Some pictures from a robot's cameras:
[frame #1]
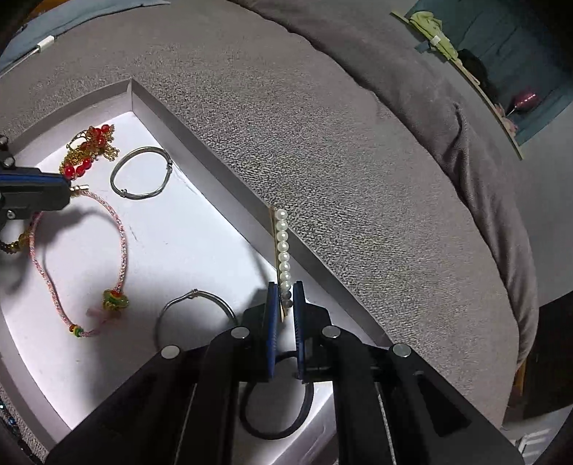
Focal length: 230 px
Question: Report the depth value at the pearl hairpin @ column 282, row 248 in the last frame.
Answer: I'd estimate 116 millimetres.

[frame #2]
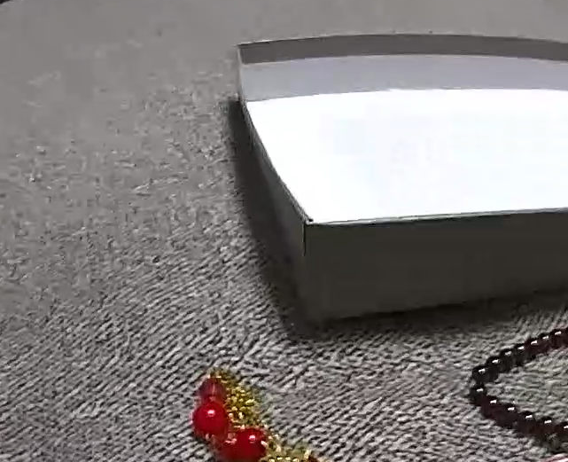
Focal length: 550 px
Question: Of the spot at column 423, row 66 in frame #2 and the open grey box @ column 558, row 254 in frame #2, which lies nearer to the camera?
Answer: Should be the open grey box @ column 558, row 254 in frame #2.

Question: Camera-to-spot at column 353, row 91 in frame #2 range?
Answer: Its depth is about 318 millimetres.

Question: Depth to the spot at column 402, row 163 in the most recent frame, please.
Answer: I'd estimate 250 millimetres.

